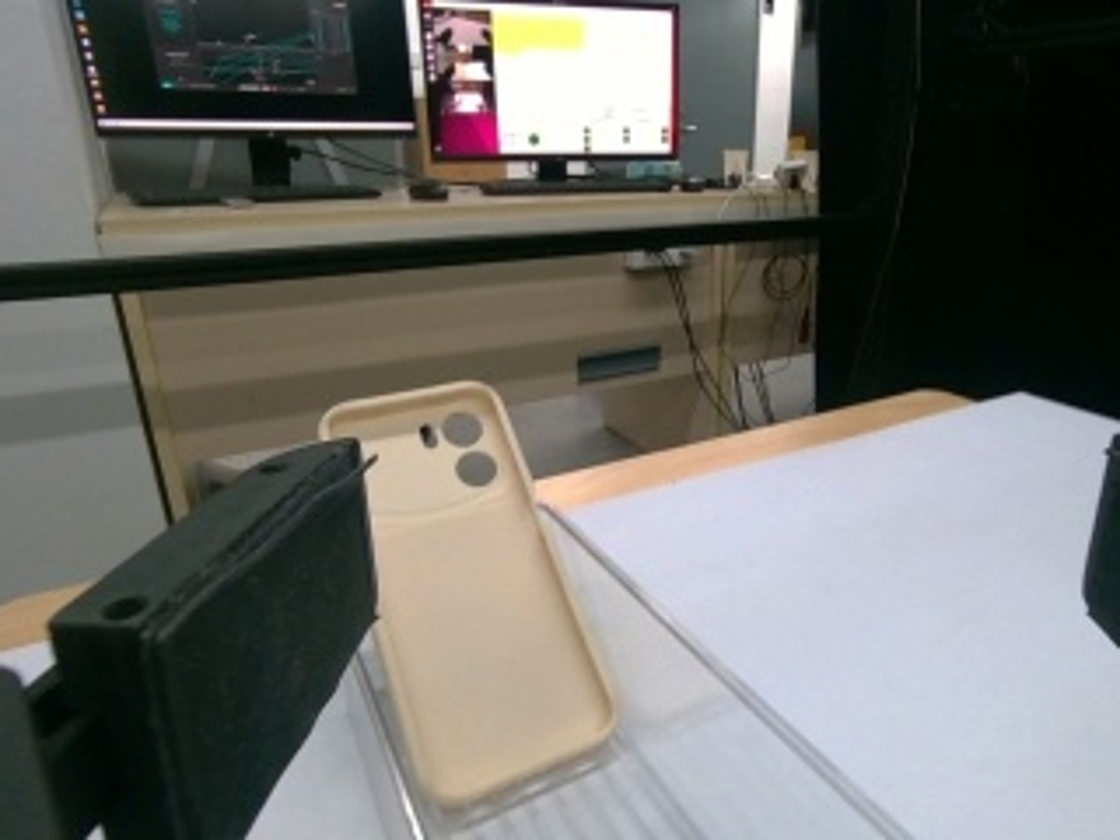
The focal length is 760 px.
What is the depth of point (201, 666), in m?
0.06
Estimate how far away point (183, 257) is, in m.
0.96
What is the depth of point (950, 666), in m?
0.35
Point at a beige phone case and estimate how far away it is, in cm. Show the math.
Pixel: (470, 596)
Endpoints: (416, 390), (525, 777)
Span in the image = √((525 - 416)² + (777 - 390)²) = 402 px
Actual span ≈ 16.8 cm
Distance = focal length × actual span / span in the image = 760 × 16.8 / 402 = 31.8 cm
